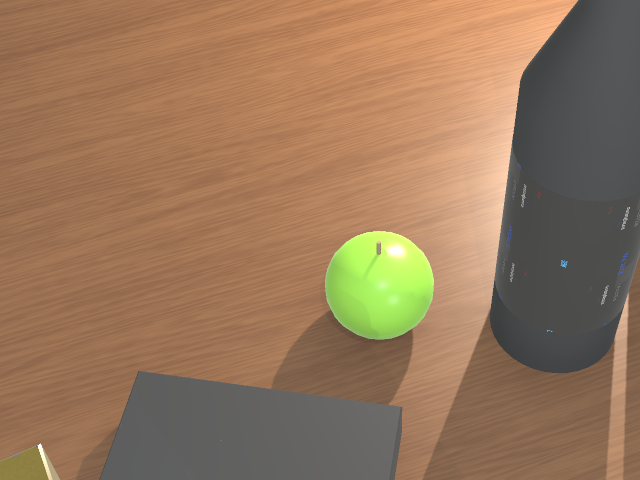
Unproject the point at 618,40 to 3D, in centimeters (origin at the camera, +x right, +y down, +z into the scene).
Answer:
(12.8, -8.5, 42.8)

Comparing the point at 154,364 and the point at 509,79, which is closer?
the point at 154,364

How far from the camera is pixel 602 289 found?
53.1 centimetres

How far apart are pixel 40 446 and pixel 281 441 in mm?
290

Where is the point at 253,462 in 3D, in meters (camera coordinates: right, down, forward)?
(-0.035, 0.118, 0.530)

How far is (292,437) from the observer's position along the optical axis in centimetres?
53.9

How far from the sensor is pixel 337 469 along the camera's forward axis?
0.525 metres

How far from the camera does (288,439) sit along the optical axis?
1.765ft

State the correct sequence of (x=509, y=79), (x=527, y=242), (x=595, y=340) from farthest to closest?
(x=509, y=79)
(x=595, y=340)
(x=527, y=242)

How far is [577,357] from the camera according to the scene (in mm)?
579

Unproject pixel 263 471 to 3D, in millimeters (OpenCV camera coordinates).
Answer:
(-30, 122, 526)

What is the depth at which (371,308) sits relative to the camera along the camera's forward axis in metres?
0.573

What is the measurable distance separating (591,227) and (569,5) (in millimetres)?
381

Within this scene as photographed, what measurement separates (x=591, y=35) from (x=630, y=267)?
0.151m

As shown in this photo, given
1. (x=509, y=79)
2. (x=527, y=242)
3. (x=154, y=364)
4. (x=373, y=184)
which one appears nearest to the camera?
(x=527, y=242)

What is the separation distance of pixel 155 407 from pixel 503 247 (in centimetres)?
21.2

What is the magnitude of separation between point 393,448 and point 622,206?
0.568ft

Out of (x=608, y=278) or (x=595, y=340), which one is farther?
(x=595, y=340)

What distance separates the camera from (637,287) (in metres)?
0.628

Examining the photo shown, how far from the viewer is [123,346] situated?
0.620m

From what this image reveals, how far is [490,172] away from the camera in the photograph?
2.293 feet

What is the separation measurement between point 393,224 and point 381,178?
44 millimetres
